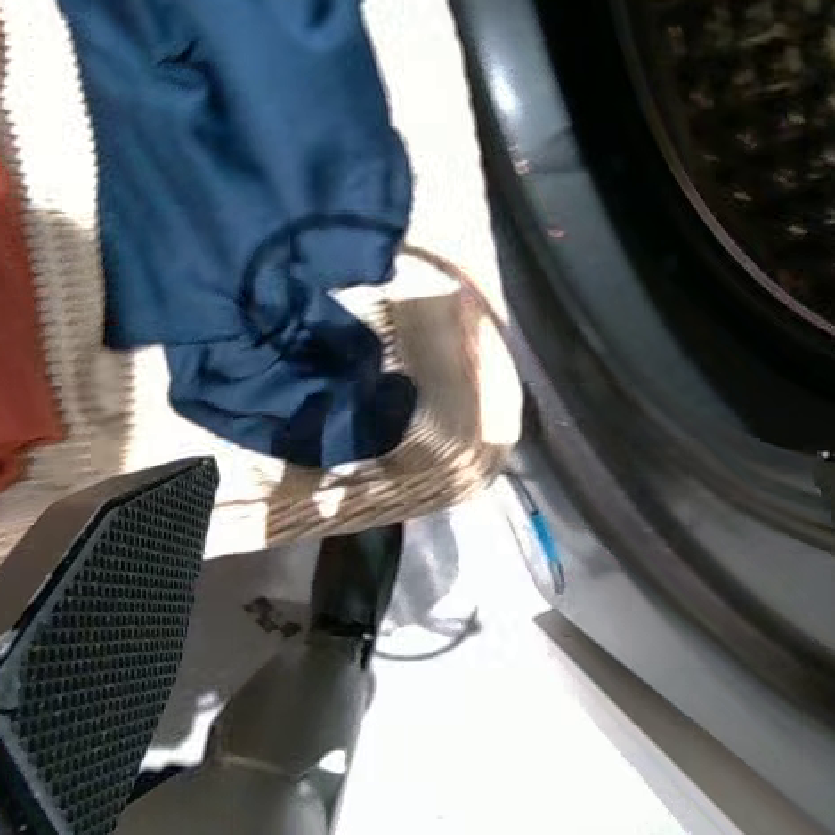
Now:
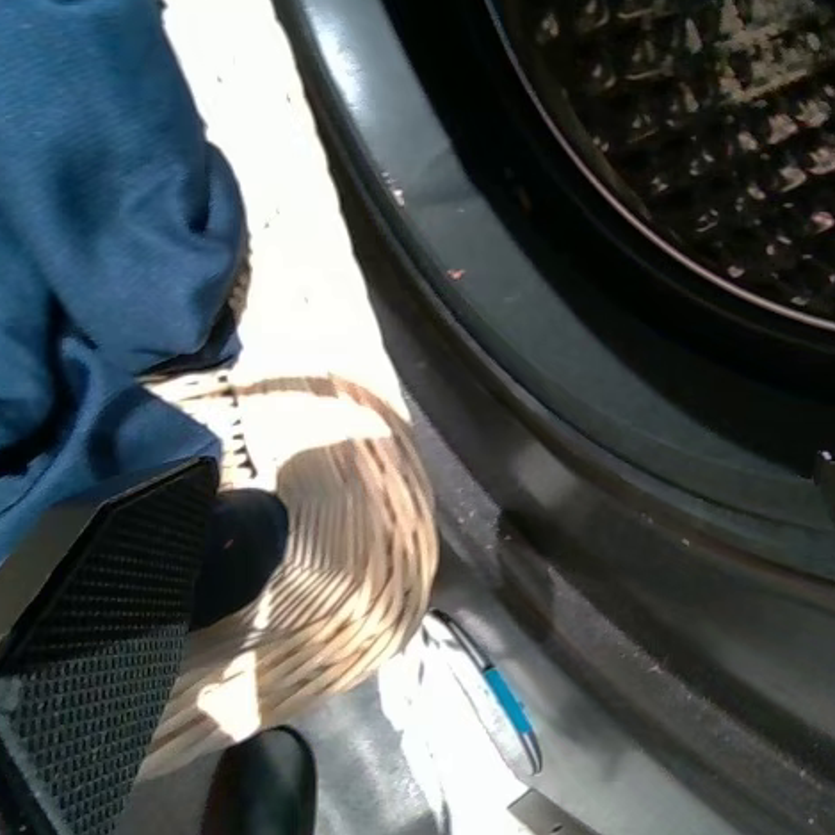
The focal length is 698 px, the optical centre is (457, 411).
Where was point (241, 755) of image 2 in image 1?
[341, 546]
